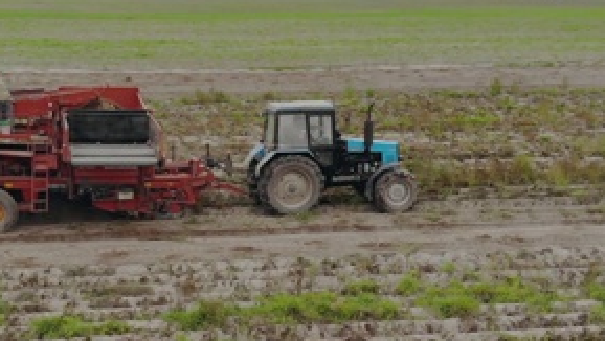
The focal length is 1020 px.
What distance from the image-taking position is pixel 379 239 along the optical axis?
15.1 meters

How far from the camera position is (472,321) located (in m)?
11.4

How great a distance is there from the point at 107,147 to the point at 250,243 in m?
2.75

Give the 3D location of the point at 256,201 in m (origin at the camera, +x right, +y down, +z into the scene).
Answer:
(-0.77, 0.52, 17.07)

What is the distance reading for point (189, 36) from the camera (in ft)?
166

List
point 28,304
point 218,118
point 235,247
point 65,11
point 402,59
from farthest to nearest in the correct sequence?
point 65,11 > point 402,59 > point 218,118 > point 235,247 > point 28,304

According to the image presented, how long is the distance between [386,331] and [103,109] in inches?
257

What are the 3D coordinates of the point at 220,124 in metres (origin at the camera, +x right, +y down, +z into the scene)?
(-1.95, -1.10, 24.41)

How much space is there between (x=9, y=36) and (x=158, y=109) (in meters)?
25.9

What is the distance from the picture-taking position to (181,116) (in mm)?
25443

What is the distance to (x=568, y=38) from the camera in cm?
5094

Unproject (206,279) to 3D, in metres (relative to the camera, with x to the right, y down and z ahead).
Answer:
(-1.20, 1.36, 12.66)

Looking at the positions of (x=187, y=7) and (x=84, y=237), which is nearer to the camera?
(x=84, y=237)

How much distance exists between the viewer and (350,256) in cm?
1401

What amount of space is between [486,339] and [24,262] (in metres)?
6.19

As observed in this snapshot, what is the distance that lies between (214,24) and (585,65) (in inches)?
1059

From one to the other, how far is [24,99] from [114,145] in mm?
1531

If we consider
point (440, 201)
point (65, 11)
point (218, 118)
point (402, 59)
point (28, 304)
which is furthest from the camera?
point (65, 11)

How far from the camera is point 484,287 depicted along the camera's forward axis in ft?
40.6

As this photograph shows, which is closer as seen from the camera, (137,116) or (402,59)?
(137,116)

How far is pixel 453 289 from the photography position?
1239cm

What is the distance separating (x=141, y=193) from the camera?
15431 millimetres

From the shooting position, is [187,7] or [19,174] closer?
[19,174]
